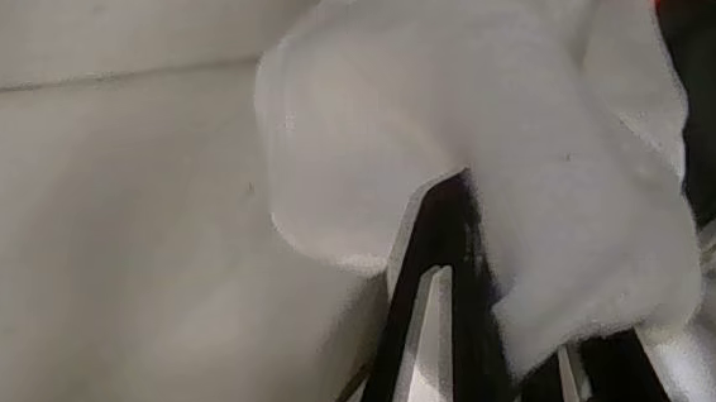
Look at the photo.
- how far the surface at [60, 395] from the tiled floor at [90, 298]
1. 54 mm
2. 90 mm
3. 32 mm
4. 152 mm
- 4
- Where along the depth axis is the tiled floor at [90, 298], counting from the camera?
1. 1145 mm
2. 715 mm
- 1
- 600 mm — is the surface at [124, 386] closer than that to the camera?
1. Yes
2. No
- 2
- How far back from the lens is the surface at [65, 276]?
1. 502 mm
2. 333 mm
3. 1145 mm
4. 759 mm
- 3
